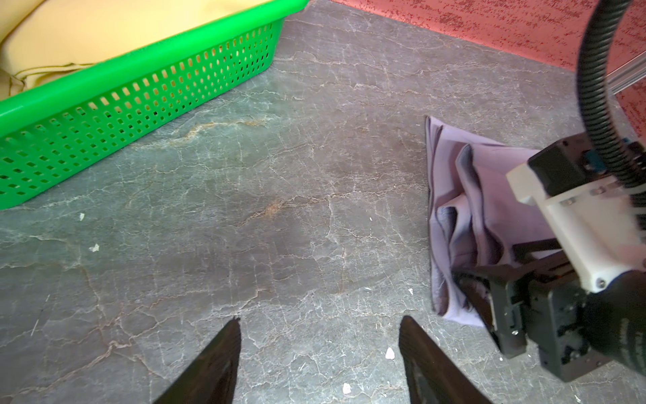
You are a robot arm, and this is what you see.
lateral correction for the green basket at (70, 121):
left
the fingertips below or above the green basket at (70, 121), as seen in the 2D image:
below
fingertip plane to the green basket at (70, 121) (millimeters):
92
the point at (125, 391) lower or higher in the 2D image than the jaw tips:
lower
